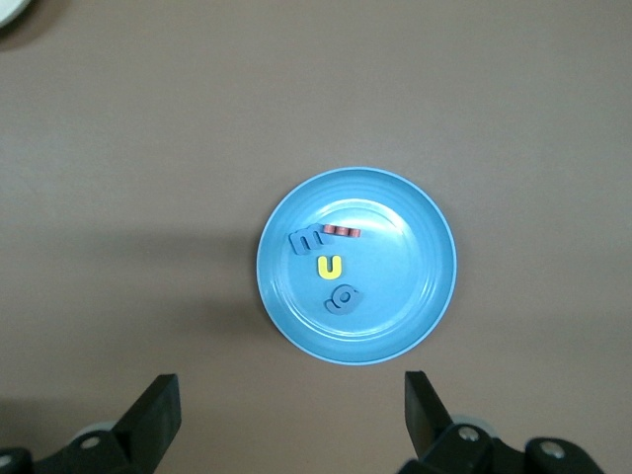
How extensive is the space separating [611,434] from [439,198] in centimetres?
32.2

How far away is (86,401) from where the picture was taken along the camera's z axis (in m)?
0.408

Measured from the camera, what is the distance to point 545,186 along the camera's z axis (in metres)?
0.396

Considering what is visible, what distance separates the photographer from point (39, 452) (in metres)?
0.412

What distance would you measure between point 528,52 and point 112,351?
53.4 centimetres

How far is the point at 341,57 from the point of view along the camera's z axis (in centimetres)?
38.5

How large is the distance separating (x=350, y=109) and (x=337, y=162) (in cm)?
5.6

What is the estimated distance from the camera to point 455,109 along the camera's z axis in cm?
39.0

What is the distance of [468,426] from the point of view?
0.106 metres

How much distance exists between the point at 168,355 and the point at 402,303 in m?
0.253

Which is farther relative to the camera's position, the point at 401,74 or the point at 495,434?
the point at 495,434

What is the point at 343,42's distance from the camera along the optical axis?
1.261 feet

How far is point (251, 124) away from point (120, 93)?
13.6 cm

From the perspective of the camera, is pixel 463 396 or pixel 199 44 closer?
pixel 199 44

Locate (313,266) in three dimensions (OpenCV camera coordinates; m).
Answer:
(-0.005, 0.028, 0.394)

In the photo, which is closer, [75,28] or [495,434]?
[75,28]

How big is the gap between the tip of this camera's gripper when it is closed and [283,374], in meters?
0.260

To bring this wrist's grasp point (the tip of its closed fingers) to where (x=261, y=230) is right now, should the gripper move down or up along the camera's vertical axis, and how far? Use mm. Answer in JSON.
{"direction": "up", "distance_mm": 68}

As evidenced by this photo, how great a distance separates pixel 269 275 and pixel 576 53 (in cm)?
38.6

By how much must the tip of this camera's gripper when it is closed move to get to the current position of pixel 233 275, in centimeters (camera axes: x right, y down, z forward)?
(-7.7, -2.2, 23.6)

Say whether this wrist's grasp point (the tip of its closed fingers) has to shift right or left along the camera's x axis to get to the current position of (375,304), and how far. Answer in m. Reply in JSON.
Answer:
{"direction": "right", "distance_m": 0.071}

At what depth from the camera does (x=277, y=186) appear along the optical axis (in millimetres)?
394

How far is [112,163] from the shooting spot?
1.281ft

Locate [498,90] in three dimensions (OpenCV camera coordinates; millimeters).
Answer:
(185, -152, 389)

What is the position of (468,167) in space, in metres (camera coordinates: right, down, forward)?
(0.156, -0.074, 0.395)
